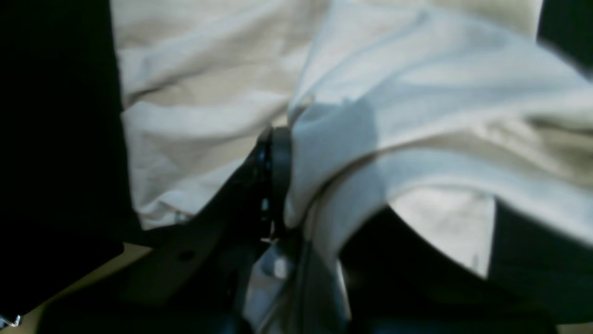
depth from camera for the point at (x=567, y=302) I'd estimate 19.8cm.
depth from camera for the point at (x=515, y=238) I'd estimate 18.6cm.
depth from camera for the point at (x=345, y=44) I'd estimate 13.4cm.
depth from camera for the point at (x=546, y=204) I'd estimate 15.9cm.
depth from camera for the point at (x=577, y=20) I'd estimate 13.9cm.
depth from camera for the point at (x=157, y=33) I'd estimate 16.3cm.
